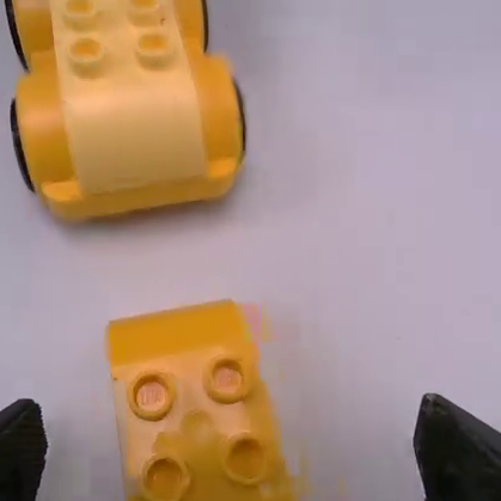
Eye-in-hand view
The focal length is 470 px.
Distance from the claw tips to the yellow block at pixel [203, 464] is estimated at 0.009 m.
